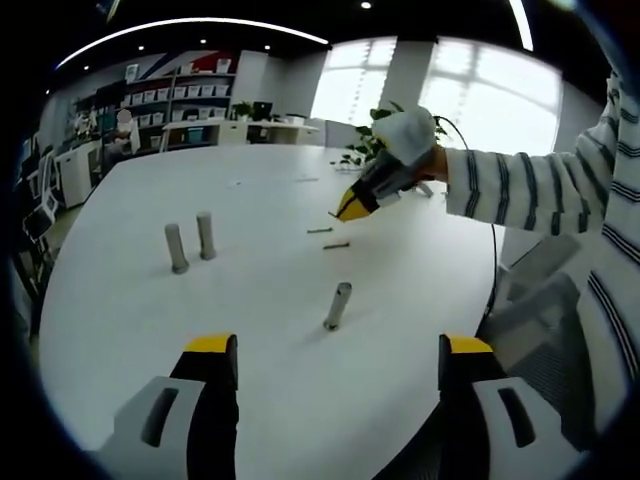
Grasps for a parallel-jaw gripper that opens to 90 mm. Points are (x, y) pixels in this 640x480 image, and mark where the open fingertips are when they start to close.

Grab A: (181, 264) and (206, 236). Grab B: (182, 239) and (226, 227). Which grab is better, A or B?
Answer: B

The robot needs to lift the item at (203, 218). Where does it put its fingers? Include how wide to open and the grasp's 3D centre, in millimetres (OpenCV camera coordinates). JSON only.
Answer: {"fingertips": [[191, 237], [220, 232]], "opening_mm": 42, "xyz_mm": [-172, -13, 245]}

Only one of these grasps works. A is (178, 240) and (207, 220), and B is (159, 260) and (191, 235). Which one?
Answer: B

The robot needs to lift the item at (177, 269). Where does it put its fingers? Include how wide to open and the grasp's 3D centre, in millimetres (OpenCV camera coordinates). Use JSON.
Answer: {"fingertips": [[161, 251], [189, 243]], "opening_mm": 41, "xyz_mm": [-199, 3, 210]}

